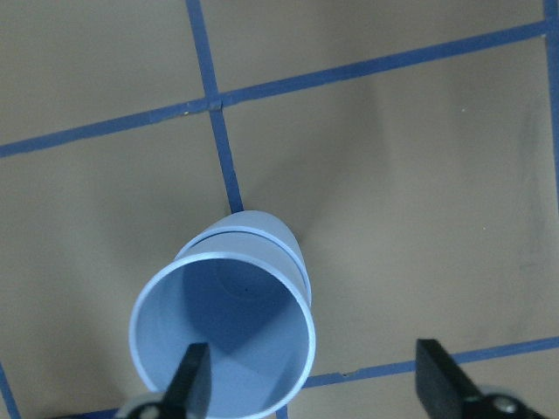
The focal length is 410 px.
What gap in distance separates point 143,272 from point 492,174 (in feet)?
0.909

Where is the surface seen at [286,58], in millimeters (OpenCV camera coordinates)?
(3, -108, 288)

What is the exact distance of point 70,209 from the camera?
0.319 metres

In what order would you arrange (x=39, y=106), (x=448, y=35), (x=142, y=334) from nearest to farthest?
(x=142, y=334) → (x=448, y=35) → (x=39, y=106)

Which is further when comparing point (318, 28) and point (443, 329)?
point (443, 329)

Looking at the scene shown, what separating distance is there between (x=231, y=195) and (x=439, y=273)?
17.2 cm

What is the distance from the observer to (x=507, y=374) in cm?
32.7

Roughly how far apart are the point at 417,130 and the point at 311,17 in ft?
0.359

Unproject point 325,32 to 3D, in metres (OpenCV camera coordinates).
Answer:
(0.031, -0.124, 0.284)

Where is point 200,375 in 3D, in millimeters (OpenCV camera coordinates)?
(-26, 54, 131)

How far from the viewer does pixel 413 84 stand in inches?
11.31

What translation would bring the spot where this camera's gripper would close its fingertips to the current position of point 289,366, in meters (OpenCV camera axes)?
(-0.008, 0.019, 0.039)

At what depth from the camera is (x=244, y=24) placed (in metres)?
0.285

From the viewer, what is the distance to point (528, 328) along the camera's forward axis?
1.045ft

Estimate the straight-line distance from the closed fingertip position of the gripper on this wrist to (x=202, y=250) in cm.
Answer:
6.4

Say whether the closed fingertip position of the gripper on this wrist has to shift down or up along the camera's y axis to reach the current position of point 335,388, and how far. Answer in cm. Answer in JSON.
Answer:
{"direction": "down", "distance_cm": 9.1}

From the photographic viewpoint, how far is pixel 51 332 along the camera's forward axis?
34.1cm

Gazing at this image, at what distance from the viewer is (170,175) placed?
1.015 ft

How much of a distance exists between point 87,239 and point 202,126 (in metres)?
0.130

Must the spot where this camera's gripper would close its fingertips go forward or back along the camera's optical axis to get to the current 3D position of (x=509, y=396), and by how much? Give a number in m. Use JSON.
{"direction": "back", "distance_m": 0.054}

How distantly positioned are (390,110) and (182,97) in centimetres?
15.1

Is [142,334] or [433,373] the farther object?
[142,334]

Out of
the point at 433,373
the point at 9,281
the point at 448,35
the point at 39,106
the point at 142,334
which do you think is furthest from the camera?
the point at 9,281

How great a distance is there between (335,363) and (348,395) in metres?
0.032

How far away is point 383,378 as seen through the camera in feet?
1.094

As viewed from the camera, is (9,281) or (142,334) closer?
(142,334)

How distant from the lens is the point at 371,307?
1.056 ft
